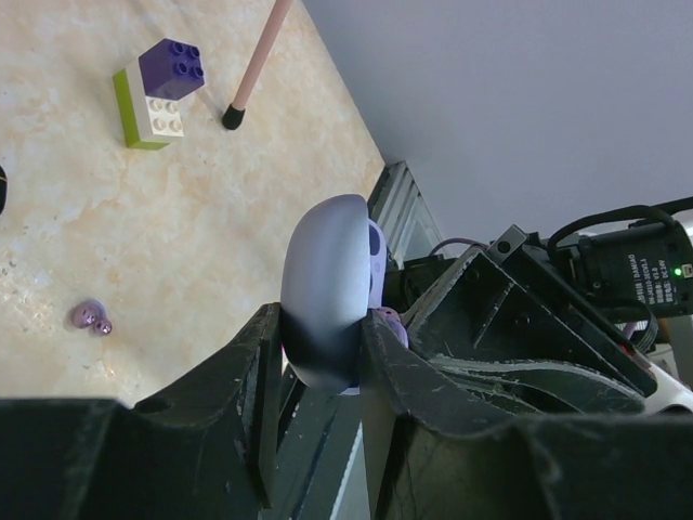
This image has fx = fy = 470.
Camera distance of the purple-and-yellow block at (160,92), in millimeters? Leave out the unit. -> 375
Tell me how far into the scene the surface at (72,316) sits, measured from the camera. In millimeters, please. Leave out the unit. -> 328
Does the surface at (589,467) appear closer to the camera than the surface at (397,449) in this picture? True or false? -> true
From this vantage point, how far off is the surface at (142,316), in millimeters? Leave out the unit. -> 377
Camera distance of the surface at (379,264), in millimeters? Leave out the unit. -> 174
what is distance of the surface at (462,95) to the camera
In millimeters, please. Leave out the unit. -> 769
Tell me how far into the scene the surface at (11,168) sits, measured from the camera. In millimeters, please. Leave out the unit. -> 309
Estimate the true distance between the purple-and-yellow block at (160,92) and the surface at (11,168). In millimeters, please. Leave out the unit. -> 127
